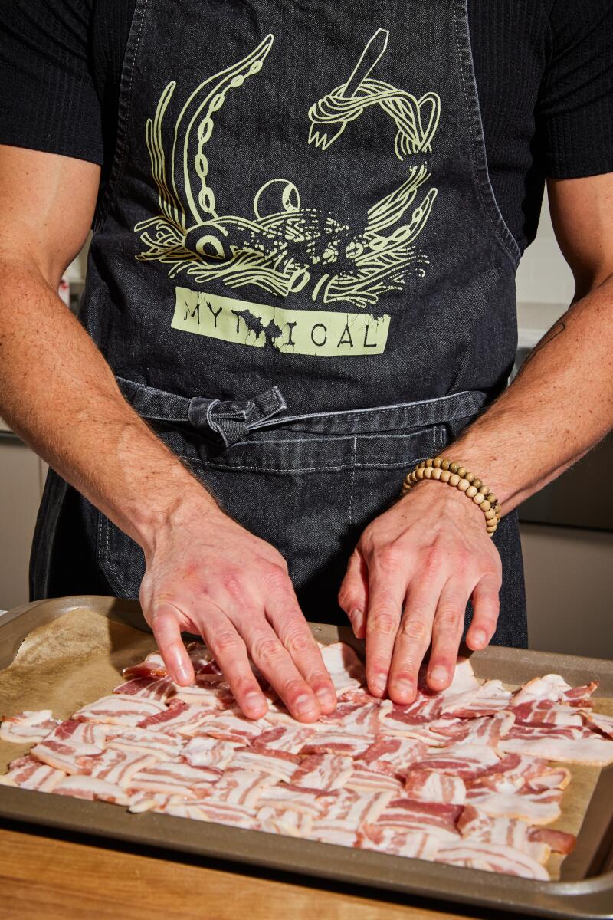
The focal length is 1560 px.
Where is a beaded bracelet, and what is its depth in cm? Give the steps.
Location: (460, 483)
Edge pixels: (417, 464), (500, 510)
Apparent span = √((500 − 417)² + (510 − 464)²) = 95 px
Physical span ≈ 7.0 cm
Depth = focal length × physical span ÷ apparent span = 1560 × 7.0 ÷ 95 = 114.9 cm
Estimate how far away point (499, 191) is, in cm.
128.3
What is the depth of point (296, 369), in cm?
125.0
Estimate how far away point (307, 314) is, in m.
1.240
